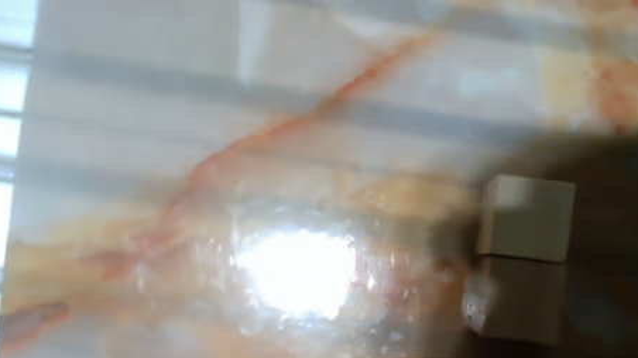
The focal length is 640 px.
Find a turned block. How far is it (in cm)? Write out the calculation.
Pixel: (522, 309)
Edge pixels: (512, 339), (523, 259)
Size in the image = sqrt((523 - 512)**2 + (339 - 259)**2) = 81 px
True size ~ 3.0 cm
Distance from the camera = focal length * true size / size in the image = 640 * 3.0 / 81 = 23.7 cm
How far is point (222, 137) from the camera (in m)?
0.265
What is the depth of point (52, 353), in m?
0.262
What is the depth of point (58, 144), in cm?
26.3
